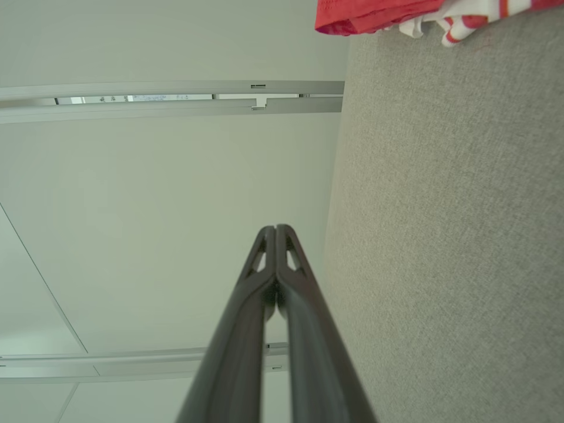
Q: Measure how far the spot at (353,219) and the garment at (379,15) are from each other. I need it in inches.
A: approx. 9.0in
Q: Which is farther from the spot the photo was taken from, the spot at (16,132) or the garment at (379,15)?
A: the spot at (16,132)
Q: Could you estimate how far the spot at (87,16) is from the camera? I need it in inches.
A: approx. 22.7in
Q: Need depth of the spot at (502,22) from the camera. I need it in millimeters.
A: approx. 151mm
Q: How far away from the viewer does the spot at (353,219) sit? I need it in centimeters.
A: approx. 37.6cm
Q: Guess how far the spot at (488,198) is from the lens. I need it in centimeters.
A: approx. 16.9cm
